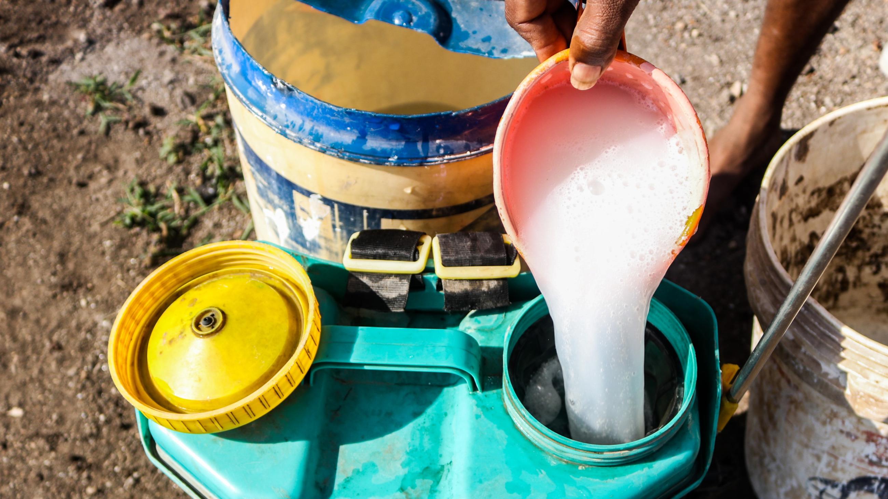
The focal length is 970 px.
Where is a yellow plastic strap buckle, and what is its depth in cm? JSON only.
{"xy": [388, 263], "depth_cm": 67.4}
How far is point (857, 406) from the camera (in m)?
0.674
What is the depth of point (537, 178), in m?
0.625
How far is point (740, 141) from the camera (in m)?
0.999
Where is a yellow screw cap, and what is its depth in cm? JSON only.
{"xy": [215, 337], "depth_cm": 61.4}
